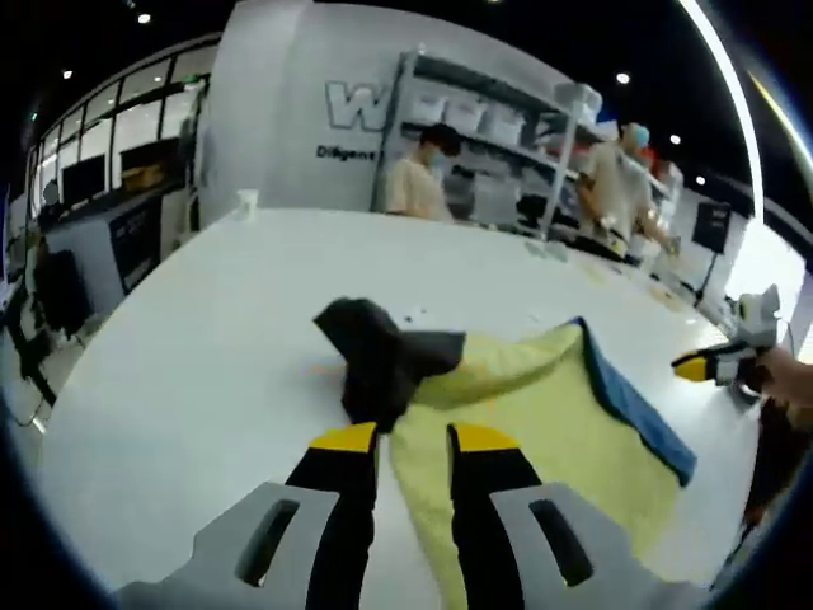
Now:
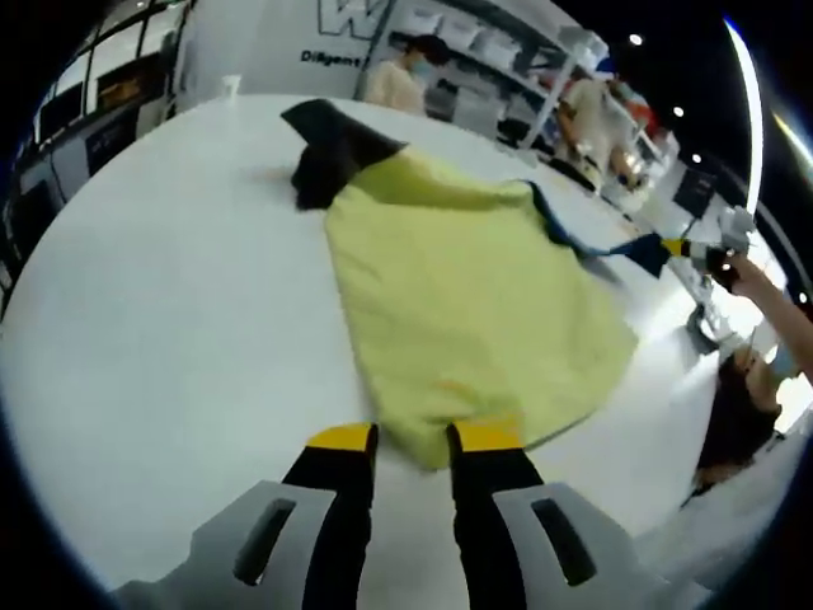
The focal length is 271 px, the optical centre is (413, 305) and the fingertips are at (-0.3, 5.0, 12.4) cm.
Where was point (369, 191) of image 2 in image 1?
[429, 403]
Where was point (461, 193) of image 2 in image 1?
[521, 372]
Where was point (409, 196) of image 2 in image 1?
[474, 395]
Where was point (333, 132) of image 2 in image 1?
[381, 352]
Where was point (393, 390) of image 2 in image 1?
out of view
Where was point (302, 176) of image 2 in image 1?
[353, 405]
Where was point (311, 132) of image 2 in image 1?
[353, 347]
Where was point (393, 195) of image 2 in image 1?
[456, 400]
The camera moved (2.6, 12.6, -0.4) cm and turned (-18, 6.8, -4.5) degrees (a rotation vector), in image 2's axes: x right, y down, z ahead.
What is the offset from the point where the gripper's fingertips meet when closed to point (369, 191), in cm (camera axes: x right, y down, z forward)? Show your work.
In image 1: (429, 403)
Lens distortion: too large to triangulate
Estimated depth ≈ 25.2 cm
Right of the camera ≈ -4.4 cm
Down from the camera ≈ -11.4 cm
From the fingertips = (right, down, depth) - fingertips = (-4.4, -11.4, 25.2) - (-0.3, 5.0, 12.4) = (-4.1, -16.4, 12.8) cm
If I closed now, would that point be between the fingertips? no
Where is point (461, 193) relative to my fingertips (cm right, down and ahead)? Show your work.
In image 1: (521, 372)
Lens distortion: too large to triangulate
Estimated depth ≈ 30.0 cm
Right of the camera ≈ 5.8 cm
Down from the camera ≈ -13.3 cm
From the fingertips = (right, down, depth) - fingertips = (5.8, -13.3, 30.0) - (-0.3, 5.0, 12.4) = (6.1, -18.3, 17.6) cm
If I closed now, would that point be between the fingertips? no
